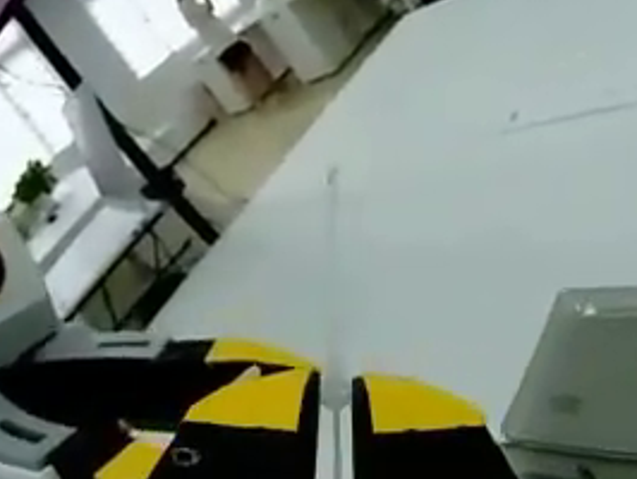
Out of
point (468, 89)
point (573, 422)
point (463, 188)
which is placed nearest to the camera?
point (573, 422)

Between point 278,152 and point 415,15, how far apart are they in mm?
2276

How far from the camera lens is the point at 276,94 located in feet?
15.08

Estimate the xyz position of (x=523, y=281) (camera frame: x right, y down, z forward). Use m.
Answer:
(0.167, 0.039, 0.393)

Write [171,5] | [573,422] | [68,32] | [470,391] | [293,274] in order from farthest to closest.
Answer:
[171,5], [68,32], [293,274], [470,391], [573,422]

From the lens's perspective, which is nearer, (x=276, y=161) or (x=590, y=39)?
(x=590, y=39)

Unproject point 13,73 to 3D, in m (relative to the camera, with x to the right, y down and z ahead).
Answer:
(-2.996, -1.478, 4.089)

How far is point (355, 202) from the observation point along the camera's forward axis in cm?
66.1

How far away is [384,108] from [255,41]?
12.891ft

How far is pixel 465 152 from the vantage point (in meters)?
0.58

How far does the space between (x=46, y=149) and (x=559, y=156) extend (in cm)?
486.3

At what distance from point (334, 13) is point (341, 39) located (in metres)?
0.23

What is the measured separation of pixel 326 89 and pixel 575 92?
3.40 meters

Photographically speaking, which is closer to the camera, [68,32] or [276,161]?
[276,161]

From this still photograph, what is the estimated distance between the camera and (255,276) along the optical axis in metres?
0.68

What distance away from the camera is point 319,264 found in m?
0.61

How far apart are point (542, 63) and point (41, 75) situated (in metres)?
4.90

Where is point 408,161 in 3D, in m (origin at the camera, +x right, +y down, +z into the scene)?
(0.118, -0.101, 0.654)

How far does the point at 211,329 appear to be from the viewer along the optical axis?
0.65m

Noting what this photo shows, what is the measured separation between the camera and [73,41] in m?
4.37

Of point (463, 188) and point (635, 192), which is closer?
point (635, 192)

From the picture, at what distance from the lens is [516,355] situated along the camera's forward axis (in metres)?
0.35

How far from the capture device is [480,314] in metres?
0.40
